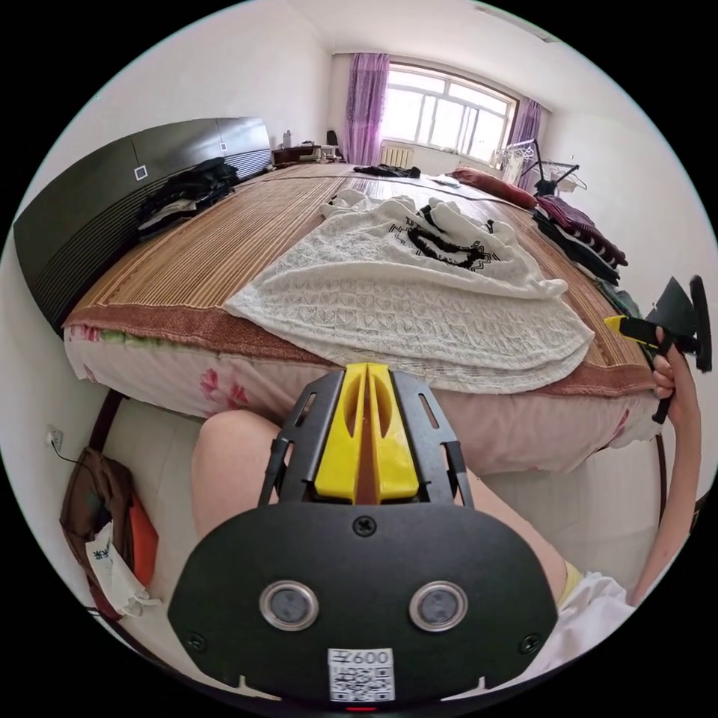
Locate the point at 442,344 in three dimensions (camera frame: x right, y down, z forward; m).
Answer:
(0.103, -0.028, 0.255)

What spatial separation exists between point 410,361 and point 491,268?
1.031 feet

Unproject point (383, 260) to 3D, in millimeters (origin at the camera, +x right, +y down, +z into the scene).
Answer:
(39, -188, 349)

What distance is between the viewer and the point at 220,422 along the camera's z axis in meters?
0.189

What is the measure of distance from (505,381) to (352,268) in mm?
272

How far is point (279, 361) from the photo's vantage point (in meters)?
0.236

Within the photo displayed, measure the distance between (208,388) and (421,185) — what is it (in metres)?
1.298

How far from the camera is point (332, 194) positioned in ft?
2.149

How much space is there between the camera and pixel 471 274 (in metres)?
0.325

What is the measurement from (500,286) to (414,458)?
394 millimetres

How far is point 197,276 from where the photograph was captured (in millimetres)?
325

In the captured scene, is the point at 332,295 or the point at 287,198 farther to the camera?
the point at 287,198

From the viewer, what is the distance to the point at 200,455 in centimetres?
16.1

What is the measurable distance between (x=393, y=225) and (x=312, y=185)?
2.204 ft

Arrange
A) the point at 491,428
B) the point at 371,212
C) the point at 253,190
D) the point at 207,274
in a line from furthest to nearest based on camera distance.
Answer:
the point at 253,190 > the point at 371,212 > the point at 207,274 > the point at 491,428

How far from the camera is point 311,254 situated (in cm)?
35.0

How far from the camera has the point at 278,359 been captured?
237 mm

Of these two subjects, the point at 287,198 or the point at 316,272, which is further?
the point at 287,198

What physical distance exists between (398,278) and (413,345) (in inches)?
5.11

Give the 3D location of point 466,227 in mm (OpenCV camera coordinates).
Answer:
(237, -311, 381)

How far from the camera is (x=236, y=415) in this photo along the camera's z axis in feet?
0.679

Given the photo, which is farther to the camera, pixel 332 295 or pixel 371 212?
pixel 371 212

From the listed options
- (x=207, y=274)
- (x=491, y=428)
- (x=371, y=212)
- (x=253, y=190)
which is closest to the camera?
(x=491, y=428)
